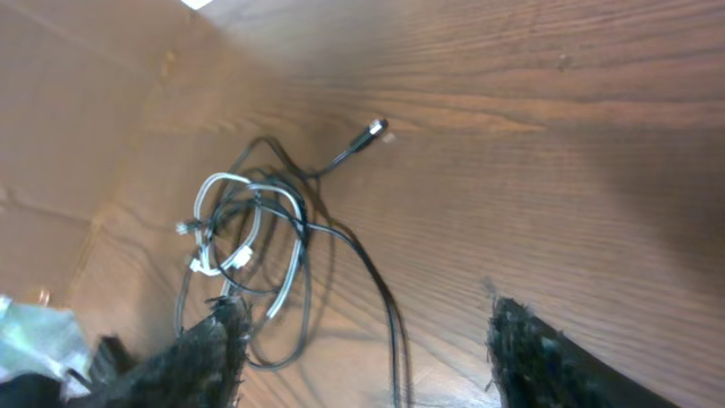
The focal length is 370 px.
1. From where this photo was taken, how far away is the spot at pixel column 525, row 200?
about 24.8 cm
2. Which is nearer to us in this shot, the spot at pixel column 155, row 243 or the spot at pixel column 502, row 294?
the spot at pixel column 502, row 294
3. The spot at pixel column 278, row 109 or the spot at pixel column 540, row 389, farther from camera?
the spot at pixel column 278, row 109
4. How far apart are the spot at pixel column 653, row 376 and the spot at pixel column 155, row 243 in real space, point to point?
about 67.2 cm
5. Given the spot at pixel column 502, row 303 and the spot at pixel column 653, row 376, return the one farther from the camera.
the spot at pixel column 502, row 303
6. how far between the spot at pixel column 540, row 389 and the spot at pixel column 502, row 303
about 17.5 cm
